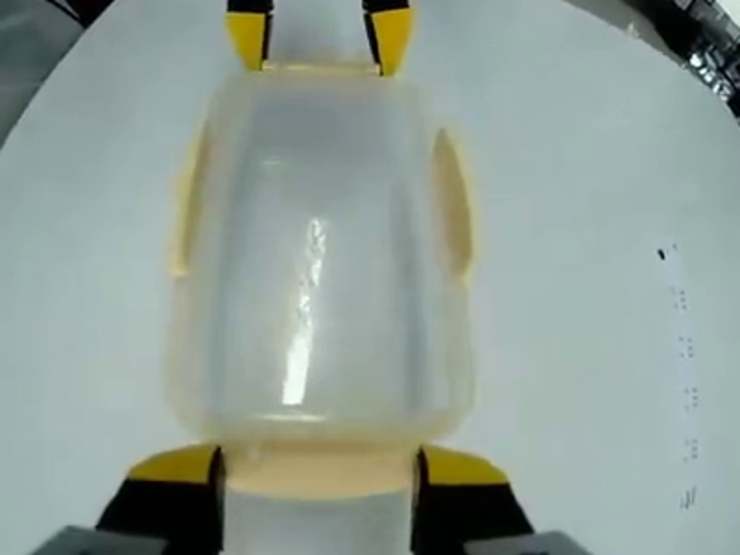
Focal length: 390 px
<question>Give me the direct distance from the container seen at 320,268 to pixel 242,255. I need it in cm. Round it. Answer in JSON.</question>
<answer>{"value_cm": 4}</answer>
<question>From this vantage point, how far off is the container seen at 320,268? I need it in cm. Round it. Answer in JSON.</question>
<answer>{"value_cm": 21}</answer>
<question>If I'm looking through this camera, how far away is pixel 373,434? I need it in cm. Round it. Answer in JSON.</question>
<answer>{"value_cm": 19}</answer>
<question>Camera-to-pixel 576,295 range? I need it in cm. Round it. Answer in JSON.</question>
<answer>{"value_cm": 24}</answer>
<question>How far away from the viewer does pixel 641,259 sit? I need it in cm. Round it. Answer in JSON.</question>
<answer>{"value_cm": 27}</answer>
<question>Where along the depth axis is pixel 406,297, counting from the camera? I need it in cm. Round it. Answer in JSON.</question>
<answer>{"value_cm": 22}</answer>
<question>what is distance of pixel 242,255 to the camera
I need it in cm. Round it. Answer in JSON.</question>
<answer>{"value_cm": 21}</answer>
